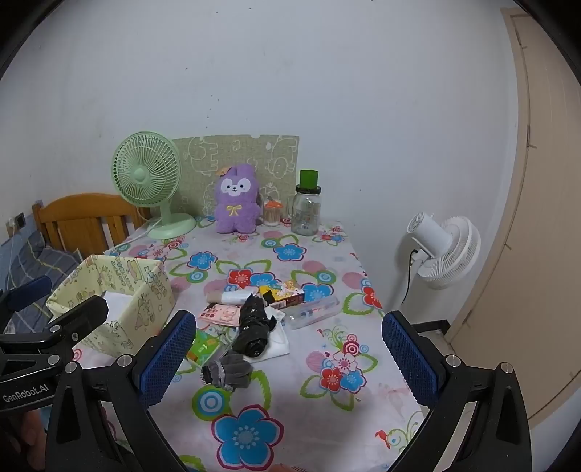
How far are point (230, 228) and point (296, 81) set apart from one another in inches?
20.17

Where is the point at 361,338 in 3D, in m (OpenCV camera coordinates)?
(0.122, 0.149, 0.338)

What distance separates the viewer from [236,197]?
2.059 feet

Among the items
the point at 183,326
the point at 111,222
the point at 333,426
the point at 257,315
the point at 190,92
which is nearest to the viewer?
the point at 183,326

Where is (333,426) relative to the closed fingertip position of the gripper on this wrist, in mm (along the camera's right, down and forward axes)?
(55, 183, 78)

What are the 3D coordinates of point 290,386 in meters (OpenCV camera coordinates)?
(0.003, 0.186, 0.262)

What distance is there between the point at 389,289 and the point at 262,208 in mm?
693

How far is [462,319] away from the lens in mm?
994

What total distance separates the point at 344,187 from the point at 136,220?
78.9cm

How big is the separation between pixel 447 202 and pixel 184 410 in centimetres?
105.7

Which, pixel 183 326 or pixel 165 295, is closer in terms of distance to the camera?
pixel 183 326

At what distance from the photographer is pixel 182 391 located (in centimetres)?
23.3

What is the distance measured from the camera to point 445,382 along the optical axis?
5.4 cm

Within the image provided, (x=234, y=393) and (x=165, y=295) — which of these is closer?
(x=234, y=393)

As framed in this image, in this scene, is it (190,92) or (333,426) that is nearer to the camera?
(333,426)

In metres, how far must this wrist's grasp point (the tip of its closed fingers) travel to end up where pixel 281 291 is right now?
0.278

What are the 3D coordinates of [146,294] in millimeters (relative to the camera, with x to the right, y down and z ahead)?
(-211, 68, 278)

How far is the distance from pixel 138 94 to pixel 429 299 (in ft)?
5.390

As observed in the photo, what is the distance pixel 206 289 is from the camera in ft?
1.400

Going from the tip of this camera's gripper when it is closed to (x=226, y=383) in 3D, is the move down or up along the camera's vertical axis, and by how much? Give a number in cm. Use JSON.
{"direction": "down", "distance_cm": 13.1}

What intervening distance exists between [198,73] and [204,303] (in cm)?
70.3

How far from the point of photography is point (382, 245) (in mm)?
852

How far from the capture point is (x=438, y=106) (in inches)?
22.50

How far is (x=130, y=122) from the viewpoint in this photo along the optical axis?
571 millimetres

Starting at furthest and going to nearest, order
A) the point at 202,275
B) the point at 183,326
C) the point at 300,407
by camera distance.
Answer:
1. the point at 202,275
2. the point at 300,407
3. the point at 183,326

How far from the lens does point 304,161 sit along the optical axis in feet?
2.275

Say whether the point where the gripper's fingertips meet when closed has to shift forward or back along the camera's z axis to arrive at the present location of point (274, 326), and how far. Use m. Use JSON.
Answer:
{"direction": "forward", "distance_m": 0.184}
